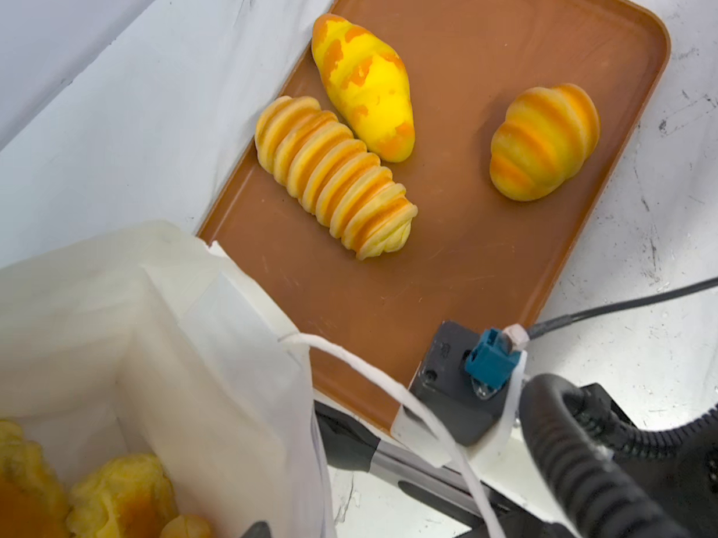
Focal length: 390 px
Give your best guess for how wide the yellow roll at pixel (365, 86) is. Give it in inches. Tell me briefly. The width of the yellow roll at pixel (365, 86) is 2.5 inches.
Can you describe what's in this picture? Three bread-like pieces in yellow and orange lie on a brown tray on a scuffed white surface, with a white bag holding more yellow pieces at the lower left and black equipment with cables at the lower right.
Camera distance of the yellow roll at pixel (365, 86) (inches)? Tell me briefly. The camera sees the yellow roll at pixel (365, 86) at a depth of 11.8 inches.
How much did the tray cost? I can't tell the tray's price from a photo.
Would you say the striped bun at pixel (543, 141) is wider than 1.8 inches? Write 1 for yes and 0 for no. 1
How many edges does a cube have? Twelve edges
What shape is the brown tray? The tray is a rectangle with rounded corners.
